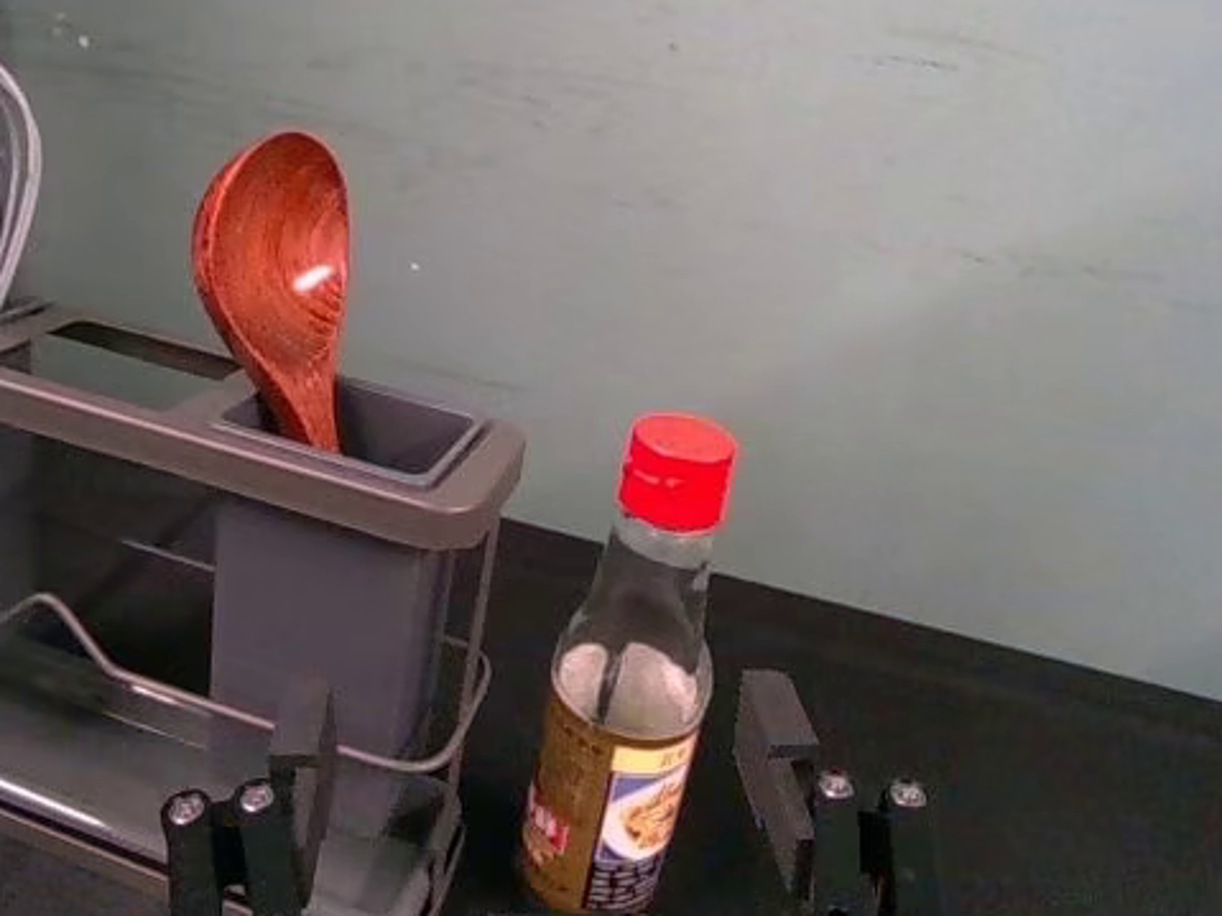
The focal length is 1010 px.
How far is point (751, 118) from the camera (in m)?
0.746
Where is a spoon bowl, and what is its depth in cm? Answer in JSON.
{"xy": [274, 215], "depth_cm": 27.9}
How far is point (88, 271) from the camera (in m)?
0.943
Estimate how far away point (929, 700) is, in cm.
44.6
